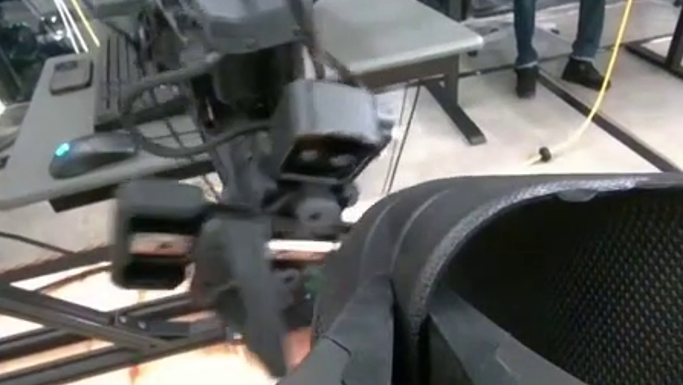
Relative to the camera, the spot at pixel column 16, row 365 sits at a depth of 0.536 metres.
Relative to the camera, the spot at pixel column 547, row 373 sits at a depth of 0.063 metres.
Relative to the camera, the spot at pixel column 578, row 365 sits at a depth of 0.152 metres.
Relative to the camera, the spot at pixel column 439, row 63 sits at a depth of 0.813 metres.
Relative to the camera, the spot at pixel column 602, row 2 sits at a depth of 2.428 metres.
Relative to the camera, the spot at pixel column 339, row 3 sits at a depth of 1.019 metres.
